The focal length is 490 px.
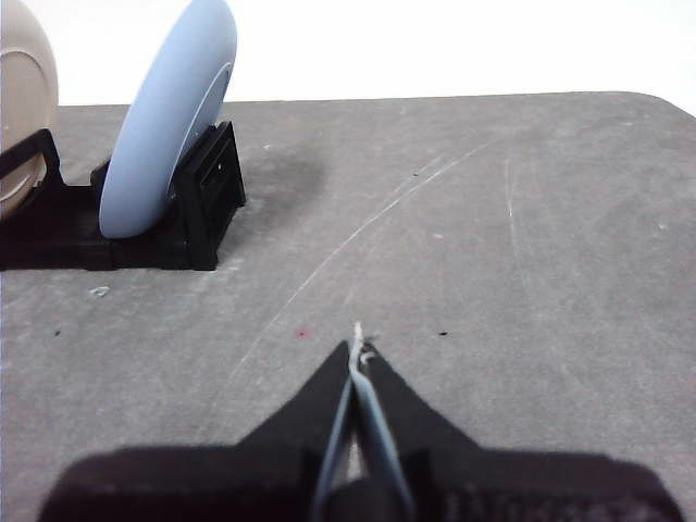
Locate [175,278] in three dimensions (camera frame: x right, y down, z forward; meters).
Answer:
(-0.135, 0.015, 0.365)

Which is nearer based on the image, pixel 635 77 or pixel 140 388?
pixel 140 388

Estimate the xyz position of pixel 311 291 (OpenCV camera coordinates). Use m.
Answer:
(-0.032, 0.023, 0.348)

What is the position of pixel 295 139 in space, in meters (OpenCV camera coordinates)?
(-0.075, -0.147, 0.602)

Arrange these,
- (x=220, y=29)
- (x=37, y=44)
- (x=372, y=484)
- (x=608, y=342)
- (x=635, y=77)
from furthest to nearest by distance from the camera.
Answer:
(x=635, y=77) > (x=37, y=44) > (x=220, y=29) > (x=608, y=342) > (x=372, y=484)

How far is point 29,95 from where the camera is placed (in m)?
0.391

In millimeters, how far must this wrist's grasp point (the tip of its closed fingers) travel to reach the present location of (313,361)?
164

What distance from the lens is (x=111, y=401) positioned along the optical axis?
0.269 meters

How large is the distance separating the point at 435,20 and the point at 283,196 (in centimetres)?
37.9

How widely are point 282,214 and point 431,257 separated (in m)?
0.147

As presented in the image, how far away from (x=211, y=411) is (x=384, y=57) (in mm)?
588

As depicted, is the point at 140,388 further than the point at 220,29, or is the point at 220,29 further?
the point at 220,29

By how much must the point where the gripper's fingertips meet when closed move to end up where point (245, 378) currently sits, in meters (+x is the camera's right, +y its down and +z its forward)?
(-0.064, 0.043, 0.147)

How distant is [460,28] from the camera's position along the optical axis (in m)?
0.682

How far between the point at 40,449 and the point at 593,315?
323 millimetres

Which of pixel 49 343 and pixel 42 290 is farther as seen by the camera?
pixel 42 290

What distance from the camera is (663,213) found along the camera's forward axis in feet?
1.397

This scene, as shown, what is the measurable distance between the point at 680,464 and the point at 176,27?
0.349 m

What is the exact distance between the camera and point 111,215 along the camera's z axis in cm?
32.2

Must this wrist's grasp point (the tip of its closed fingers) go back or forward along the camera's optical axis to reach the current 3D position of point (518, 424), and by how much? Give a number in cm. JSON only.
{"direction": "forward", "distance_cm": 11.7}

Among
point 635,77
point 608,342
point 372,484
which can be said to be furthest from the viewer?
point 635,77

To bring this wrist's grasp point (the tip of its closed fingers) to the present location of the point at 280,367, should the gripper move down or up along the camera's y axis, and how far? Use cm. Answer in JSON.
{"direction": "down", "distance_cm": 3.7}

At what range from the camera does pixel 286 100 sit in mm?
743

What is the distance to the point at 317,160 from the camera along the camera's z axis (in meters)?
0.549

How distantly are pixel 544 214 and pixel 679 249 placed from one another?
103 millimetres

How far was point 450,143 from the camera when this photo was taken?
57.9cm

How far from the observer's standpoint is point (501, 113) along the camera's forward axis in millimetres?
665
